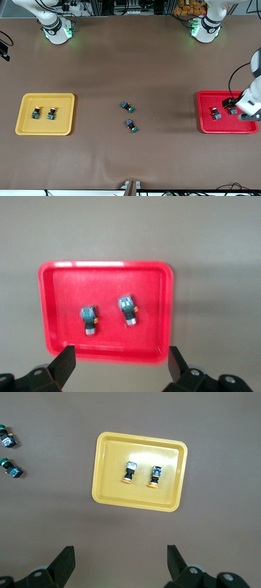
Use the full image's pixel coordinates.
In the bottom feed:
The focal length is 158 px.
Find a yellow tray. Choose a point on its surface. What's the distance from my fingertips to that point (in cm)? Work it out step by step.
Where the fingertips would meet: pixel (120, 548), depth ≈ 16.4 cm
Yellow tray: pixel (138, 504), depth ≈ 60.2 cm
Ahead = object depth - fingertip depth = 60.2 - 16.4 = 43.8 cm
Right of the fingertips ≈ 3.9 cm
Down from the fingertips ≈ -0.7 cm
Total distance = √(ahead² + right² + down²) = √(43.8² + 3.9² + (-0.7)²) = 44.0 cm
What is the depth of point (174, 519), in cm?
62.6
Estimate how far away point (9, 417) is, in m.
0.598
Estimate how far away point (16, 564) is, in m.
0.658
